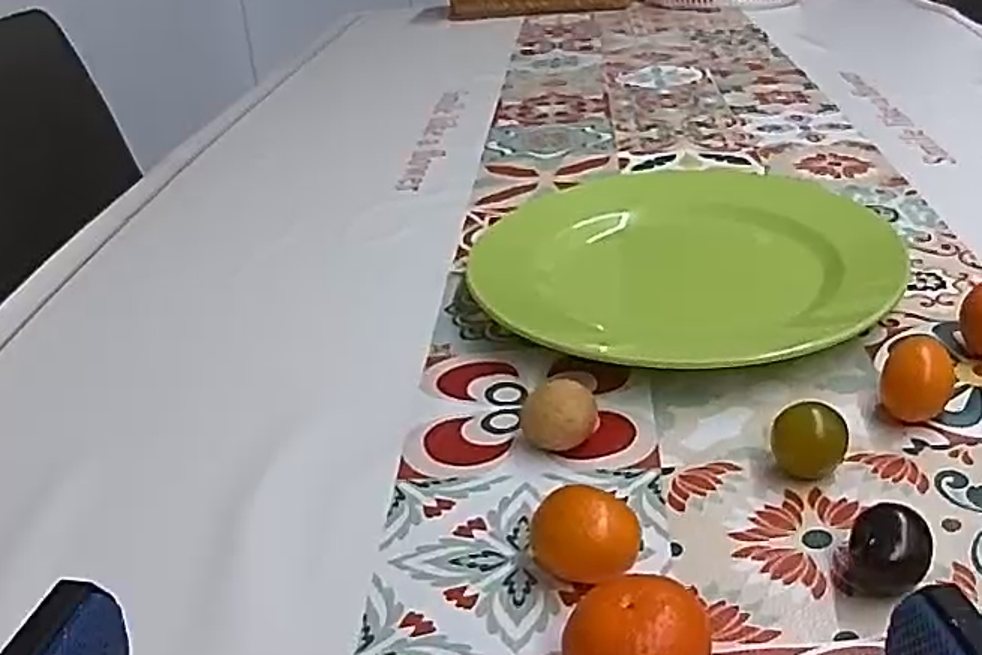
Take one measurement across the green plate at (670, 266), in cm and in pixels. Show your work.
Physical span ≈ 21.7 cm
Opposite edges: (468, 269), (907, 269)
Span in the image = 907 - 468 = 439 px
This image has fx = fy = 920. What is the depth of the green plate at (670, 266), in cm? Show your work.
Distance = focal length * physical span / span in the image = 920 * 21.7 / 439 = 45.5 cm
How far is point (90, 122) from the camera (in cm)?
125.3
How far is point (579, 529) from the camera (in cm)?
27.7
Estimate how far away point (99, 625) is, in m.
0.100
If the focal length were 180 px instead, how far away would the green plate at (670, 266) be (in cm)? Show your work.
Distance = focal length * physical span / span in the image = 180 * 21.7 / 439 = 8.9 cm
